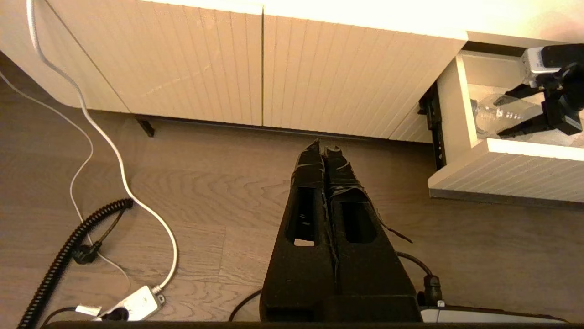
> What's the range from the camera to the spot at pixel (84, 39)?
0.509 metres
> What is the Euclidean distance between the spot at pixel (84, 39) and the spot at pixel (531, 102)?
0.818 metres
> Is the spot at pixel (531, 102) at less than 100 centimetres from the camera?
Yes
